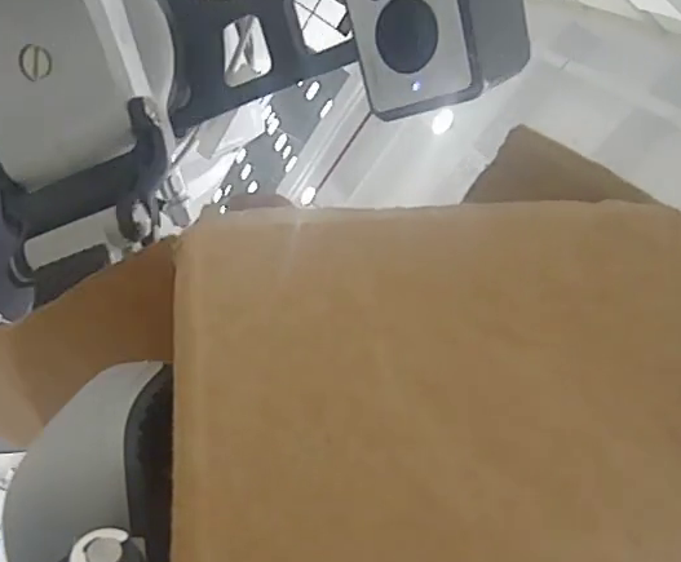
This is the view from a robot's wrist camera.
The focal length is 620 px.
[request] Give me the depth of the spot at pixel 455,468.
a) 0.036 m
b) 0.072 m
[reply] b
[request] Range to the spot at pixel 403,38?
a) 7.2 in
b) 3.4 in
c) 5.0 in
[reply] a
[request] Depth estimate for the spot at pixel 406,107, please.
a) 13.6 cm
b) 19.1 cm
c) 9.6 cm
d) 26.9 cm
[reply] b
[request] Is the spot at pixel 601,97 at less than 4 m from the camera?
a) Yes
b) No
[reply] b
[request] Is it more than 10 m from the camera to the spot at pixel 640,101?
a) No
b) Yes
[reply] a
